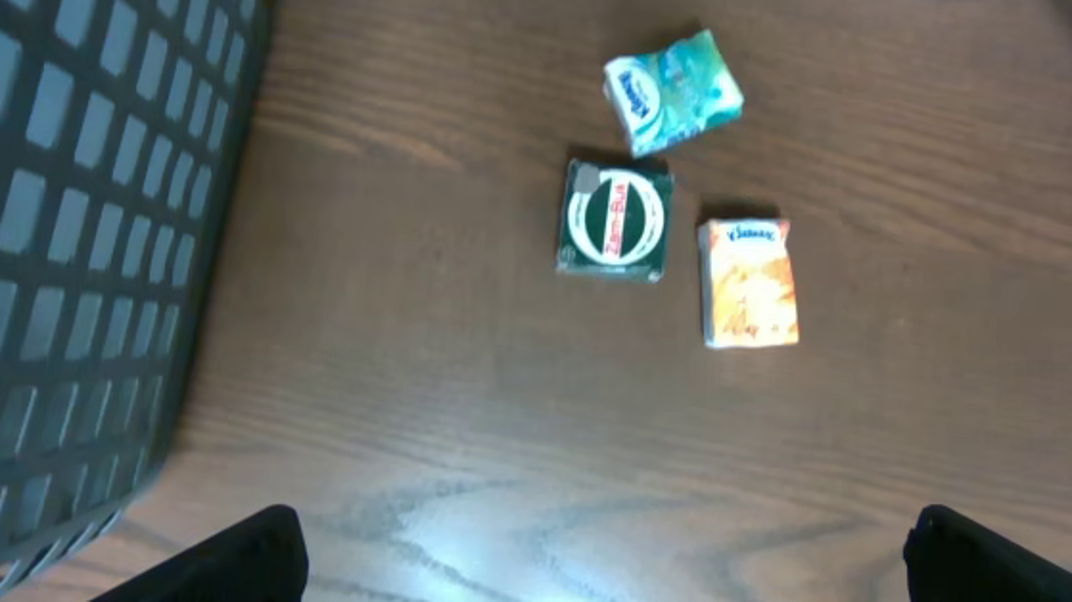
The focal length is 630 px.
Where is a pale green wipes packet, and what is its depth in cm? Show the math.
Location: (670, 89)
Endpoints: (617, 113), (727, 67)
Span in pixels = √((727 - 617)² + (113 - 67)²) = 119 px
Physical span ≈ 7.0 cm
Depth = focal length · physical span / span in pixels = 630 · 7.0 / 119 = 37.1 cm
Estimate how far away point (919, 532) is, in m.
0.093
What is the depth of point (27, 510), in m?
0.235
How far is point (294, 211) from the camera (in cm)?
36.7
